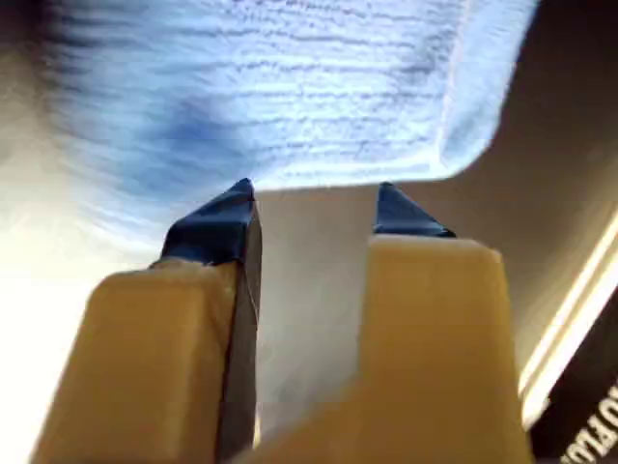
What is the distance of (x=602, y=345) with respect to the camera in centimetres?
52.0

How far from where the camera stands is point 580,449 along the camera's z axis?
56.2 cm

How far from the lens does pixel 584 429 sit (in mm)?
554

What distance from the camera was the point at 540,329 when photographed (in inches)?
18.21

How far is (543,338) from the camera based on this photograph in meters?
0.47

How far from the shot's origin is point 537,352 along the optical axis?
478mm

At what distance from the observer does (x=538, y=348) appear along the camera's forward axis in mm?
475
